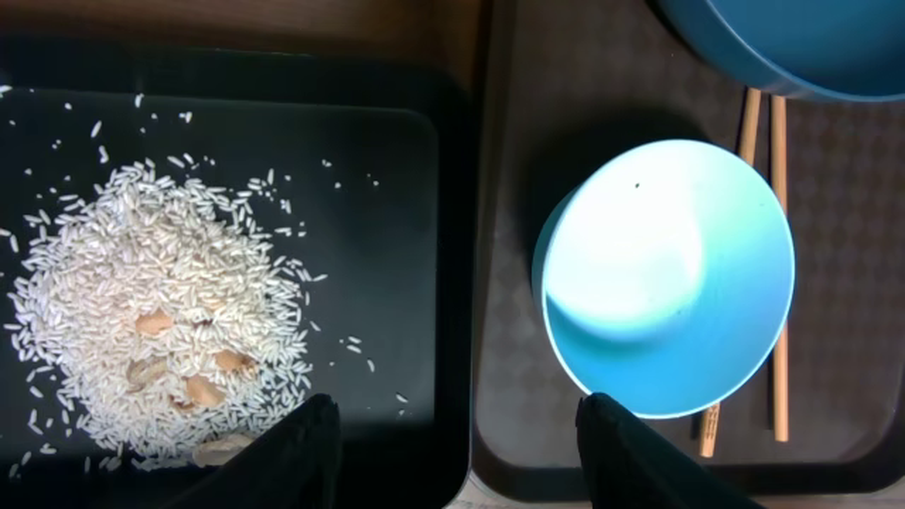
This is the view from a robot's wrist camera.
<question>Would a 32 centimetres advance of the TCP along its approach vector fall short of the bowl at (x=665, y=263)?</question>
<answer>No</answer>
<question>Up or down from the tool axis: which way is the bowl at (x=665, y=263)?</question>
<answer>down</answer>
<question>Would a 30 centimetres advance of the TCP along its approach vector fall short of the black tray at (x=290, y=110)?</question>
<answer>No</answer>
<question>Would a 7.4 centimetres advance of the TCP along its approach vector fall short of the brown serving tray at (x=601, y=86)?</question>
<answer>Yes</answer>
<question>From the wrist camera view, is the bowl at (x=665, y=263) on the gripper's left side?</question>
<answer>No</answer>
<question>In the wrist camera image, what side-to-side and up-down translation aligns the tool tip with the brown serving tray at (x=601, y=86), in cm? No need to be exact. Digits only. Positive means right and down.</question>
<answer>+7, -5</answer>
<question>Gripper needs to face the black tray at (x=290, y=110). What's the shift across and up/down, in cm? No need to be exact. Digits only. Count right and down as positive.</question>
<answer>-7, -4</answer>
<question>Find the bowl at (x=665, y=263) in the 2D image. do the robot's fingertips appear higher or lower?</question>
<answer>Lower</answer>
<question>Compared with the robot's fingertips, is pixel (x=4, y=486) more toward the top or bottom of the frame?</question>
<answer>Bottom</answer>
